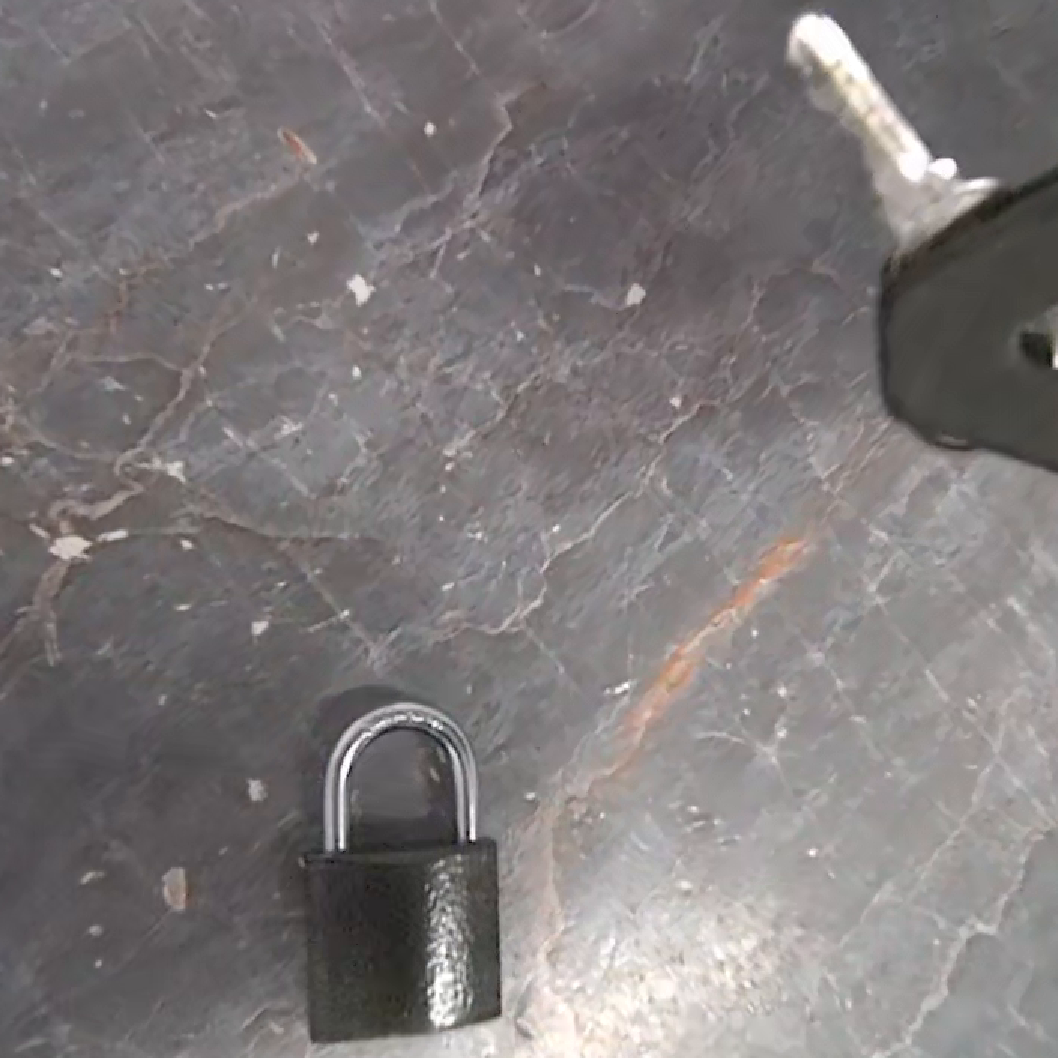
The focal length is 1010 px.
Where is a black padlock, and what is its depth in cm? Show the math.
Pixel: (402, 903)
Endpoints: (307, 874), (497, 867)
Size in pixels = √((497 − 307)² + (874 − 867)²) = 190 px
Actual size ≈ 3.1 cm
Depth = focal length × actual size / size in pixels = 1010 × 3.1 / 190 = 16.5 cm
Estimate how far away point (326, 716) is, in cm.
17.4
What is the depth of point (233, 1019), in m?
0.167
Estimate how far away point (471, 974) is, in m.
0.168
